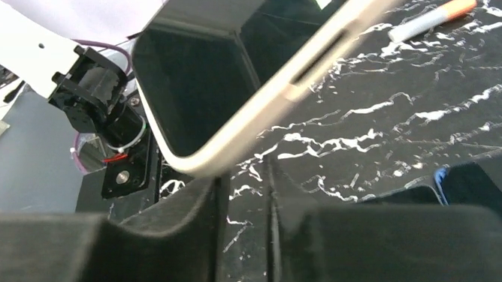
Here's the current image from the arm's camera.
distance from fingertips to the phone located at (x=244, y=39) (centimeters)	7
